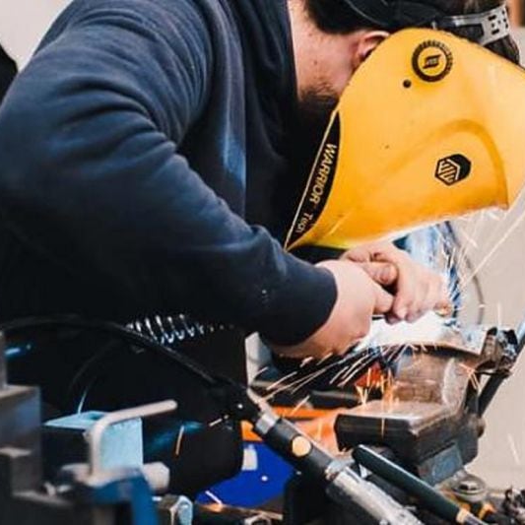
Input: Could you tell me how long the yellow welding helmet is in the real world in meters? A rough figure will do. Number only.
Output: 0.3
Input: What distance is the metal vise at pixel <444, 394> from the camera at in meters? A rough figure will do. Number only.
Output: 1.7
